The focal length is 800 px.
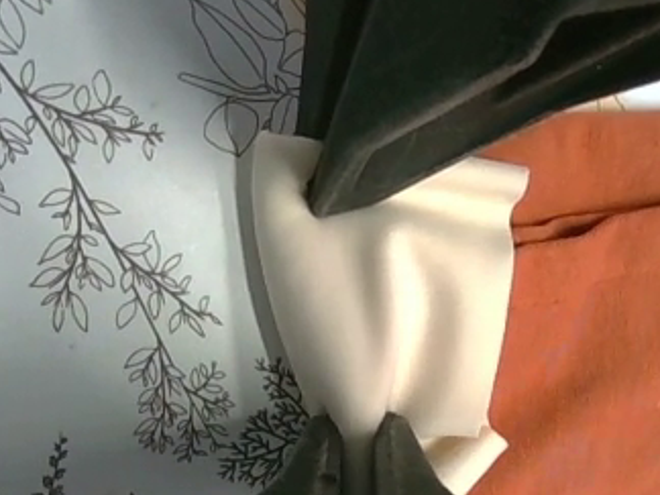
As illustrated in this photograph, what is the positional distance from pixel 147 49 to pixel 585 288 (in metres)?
0.096

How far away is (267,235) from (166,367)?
0.096 ft

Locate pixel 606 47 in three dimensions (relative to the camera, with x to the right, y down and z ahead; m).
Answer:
(0.033, -0.024, 0.098)

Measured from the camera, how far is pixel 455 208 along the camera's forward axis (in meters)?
0.143

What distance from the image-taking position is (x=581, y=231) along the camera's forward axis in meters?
0.165

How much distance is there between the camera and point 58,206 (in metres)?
0.131

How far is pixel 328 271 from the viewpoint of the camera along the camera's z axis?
0.445 feet

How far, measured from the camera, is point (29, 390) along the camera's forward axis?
0.131 metres

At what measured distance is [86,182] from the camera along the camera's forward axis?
0.433 ft

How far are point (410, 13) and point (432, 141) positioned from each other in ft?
0.116

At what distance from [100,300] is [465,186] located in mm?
66

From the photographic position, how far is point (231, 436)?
14.5cm

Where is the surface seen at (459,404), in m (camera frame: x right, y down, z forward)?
(0.024, 0.029, 0.143)

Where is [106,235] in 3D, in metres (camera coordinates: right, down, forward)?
(-0.036, -0.002, 0.134)

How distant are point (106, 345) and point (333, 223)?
0.043 m

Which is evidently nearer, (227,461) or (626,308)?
(227,461)

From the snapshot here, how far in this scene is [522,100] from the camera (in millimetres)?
117

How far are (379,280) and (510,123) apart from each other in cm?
3.3

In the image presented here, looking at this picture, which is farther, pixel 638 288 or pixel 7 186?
pixel 638 288

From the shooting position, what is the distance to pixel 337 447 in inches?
4.96

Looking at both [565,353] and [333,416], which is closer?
[333,416]
